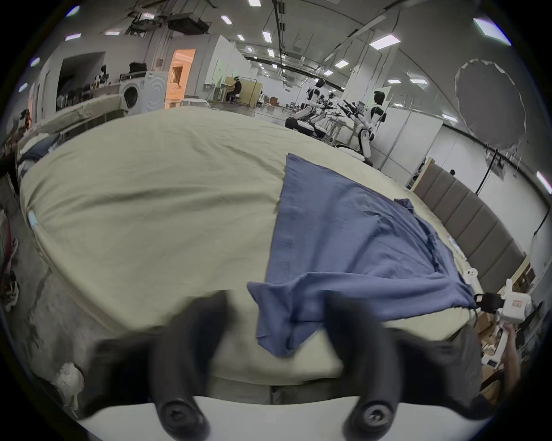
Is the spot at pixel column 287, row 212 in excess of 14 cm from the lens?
Yes.
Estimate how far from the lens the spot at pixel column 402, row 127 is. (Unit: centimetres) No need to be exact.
242
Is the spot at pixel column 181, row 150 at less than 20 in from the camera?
Yes.
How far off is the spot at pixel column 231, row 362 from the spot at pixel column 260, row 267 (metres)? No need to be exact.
0.09
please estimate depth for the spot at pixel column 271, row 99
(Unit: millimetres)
6059
